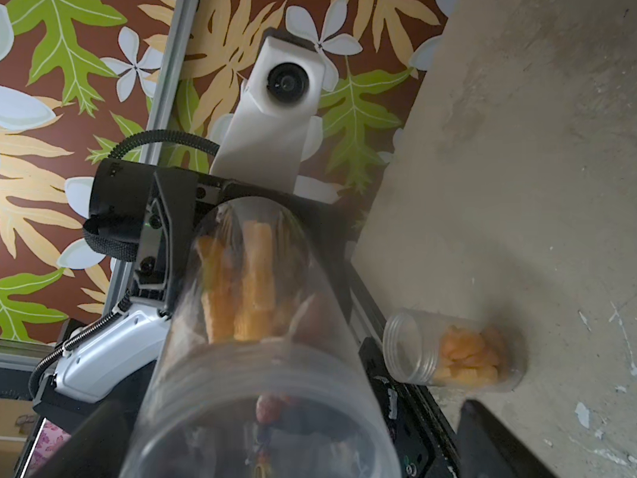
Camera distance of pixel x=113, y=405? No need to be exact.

Depth: 0.09 meters.

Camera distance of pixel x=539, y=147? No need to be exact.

Depth: 0.45 meters.

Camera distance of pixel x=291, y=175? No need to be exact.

Depth: 0.23 meters.

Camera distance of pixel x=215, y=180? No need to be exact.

Depth: 0.22 meters.

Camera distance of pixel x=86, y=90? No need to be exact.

Depth: 0.58 meters.

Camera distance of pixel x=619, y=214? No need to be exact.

Depth: 0.37 meters.

